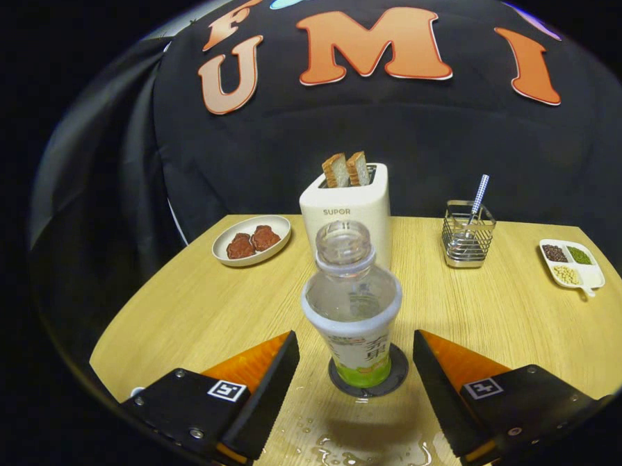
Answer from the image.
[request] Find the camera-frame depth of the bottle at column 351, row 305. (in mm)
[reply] roughly 110 mm
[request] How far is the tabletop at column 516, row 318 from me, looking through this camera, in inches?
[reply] roughly 7.6 in
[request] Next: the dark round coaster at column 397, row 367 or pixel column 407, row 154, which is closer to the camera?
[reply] the dark round coaster at column 397, row 367
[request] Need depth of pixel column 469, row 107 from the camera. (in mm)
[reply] roughly 317 mm
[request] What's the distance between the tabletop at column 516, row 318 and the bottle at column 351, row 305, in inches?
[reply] roughly 11.1 in
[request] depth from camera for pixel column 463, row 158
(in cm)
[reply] roughly 39.1 cm
